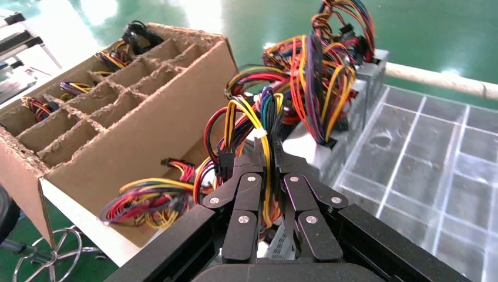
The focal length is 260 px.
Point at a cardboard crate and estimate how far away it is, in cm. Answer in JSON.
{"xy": [130, 124], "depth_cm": 40.7}
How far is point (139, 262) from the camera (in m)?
0.075
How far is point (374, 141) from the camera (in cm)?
51.3
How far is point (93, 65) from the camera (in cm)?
57.0
